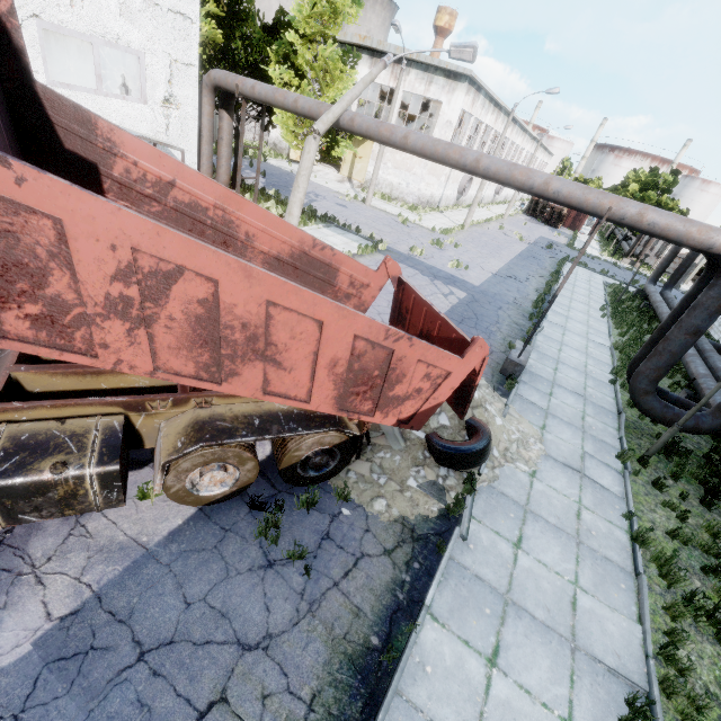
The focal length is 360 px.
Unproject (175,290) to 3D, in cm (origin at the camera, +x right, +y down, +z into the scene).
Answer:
(-162, -61, 315)

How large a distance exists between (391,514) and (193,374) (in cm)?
408

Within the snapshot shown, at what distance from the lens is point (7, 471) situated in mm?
3641

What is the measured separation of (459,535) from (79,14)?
15097mm

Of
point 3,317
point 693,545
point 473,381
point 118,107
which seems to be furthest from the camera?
point 118,107

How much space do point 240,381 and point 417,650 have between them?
13.5ft

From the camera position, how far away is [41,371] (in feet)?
14.9

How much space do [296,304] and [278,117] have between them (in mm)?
16226

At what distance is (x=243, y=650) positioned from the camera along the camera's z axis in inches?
164

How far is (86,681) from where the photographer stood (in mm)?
3652

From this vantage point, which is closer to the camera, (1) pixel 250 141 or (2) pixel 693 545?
(2) pixel 693 545

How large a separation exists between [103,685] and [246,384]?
10.9ft

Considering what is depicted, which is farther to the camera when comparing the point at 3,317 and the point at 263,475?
the point at 263,475

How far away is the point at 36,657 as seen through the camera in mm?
3697

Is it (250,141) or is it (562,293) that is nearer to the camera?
(562,293)

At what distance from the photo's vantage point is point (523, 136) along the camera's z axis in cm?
5044

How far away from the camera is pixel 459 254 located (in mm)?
22797

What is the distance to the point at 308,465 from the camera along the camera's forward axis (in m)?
6.03

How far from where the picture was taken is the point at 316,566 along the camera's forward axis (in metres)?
5.14

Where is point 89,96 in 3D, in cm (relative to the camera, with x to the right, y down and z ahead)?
(-763, -744, 1015)

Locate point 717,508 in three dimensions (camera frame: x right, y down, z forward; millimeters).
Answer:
(8237, 3422, 8328)

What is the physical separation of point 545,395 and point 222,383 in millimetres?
9958

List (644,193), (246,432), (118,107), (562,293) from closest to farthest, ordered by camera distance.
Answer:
1. (246,432)
2. (118,107)
3. (562,293)
4. (644,193)
